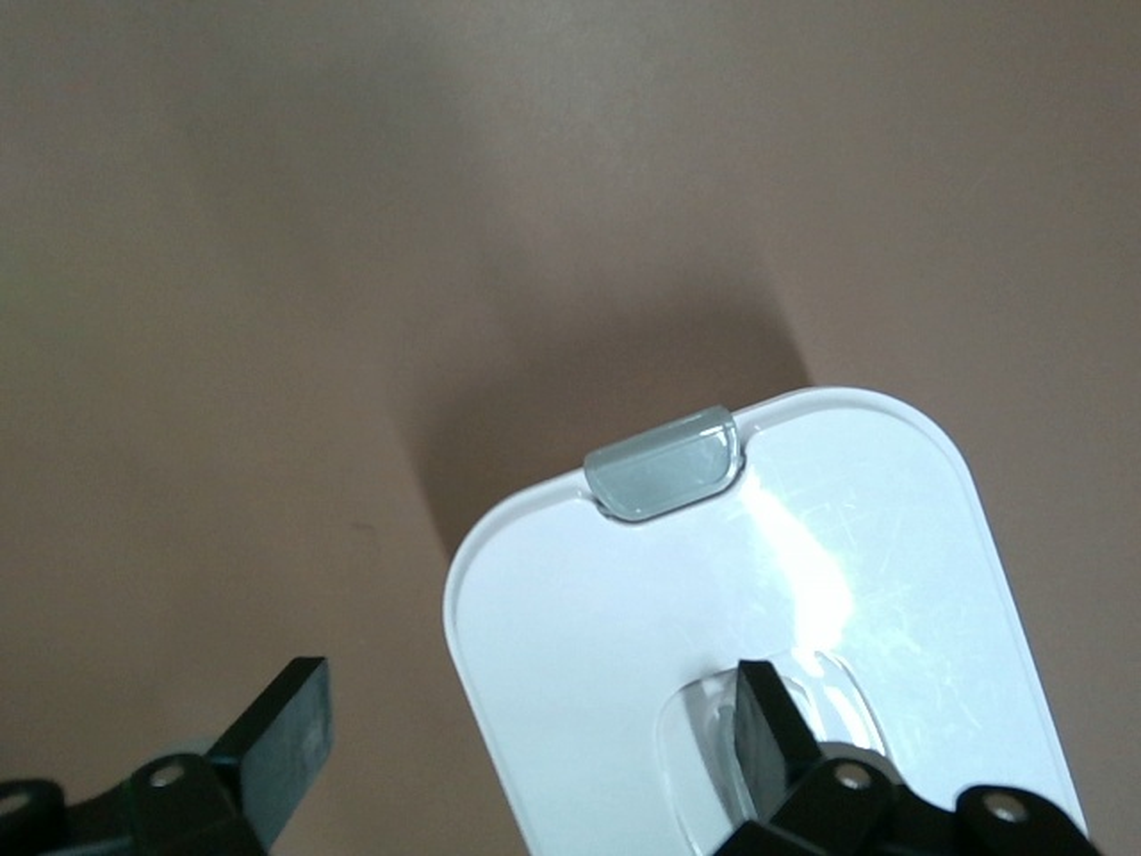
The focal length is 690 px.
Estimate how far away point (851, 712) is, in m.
0.297
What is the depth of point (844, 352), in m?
0.430
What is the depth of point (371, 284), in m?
0.439
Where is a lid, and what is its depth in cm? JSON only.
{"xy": [838, 562], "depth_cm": 28.8}
